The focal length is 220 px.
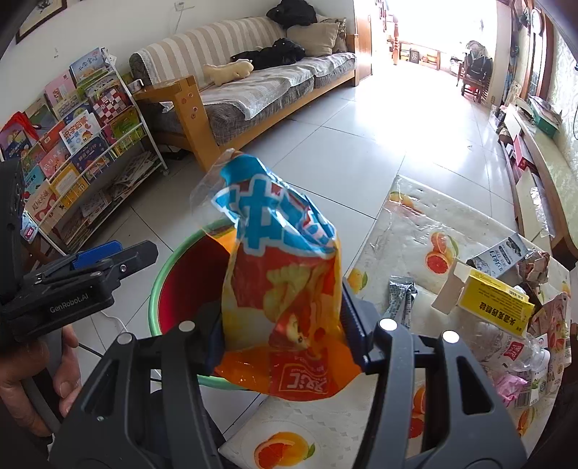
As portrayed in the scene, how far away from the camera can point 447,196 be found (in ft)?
1.127

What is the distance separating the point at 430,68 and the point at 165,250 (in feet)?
16.516

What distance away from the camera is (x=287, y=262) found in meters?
0.081

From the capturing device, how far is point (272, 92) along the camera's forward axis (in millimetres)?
1024

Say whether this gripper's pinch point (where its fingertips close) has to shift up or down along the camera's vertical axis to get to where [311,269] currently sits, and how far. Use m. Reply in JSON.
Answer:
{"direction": "up", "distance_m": 0.020}

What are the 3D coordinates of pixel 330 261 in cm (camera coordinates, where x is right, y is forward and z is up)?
(1.6, 8.4, -1.3)

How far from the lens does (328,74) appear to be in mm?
1368

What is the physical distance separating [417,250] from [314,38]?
2.013 meters

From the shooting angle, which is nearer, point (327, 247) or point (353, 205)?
point (327, 247)

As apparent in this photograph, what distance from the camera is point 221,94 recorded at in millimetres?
1003

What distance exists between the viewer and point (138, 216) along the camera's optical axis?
42.58 inches

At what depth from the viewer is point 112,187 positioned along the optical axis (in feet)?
3.737

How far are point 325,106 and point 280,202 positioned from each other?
1.813m

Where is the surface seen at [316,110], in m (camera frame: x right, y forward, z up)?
(0.228, 1.554, 0.895)

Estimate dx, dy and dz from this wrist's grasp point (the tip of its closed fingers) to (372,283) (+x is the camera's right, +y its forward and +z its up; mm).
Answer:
(110, 142, -40)

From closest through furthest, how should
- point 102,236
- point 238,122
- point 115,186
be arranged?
1. point 238,122
2. point 102,236
3. point 115,186

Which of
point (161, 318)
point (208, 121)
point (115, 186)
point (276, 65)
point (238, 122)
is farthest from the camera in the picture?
point (276, 65)

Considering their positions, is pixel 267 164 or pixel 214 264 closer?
pixel 214 264

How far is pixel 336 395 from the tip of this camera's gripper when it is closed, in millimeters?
175

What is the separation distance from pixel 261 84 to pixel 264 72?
29.0cm

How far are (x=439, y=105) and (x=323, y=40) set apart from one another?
4.237 ft

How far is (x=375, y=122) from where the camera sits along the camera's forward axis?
1.376 meters

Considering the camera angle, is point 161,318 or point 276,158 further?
point 276,158

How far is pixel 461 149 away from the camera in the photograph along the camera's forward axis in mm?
1142

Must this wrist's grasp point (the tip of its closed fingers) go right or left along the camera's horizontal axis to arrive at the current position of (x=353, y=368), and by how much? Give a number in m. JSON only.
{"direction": "right", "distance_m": 0.028}

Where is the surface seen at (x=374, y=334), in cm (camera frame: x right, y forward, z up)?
(3.3, 7.2, -4.1)
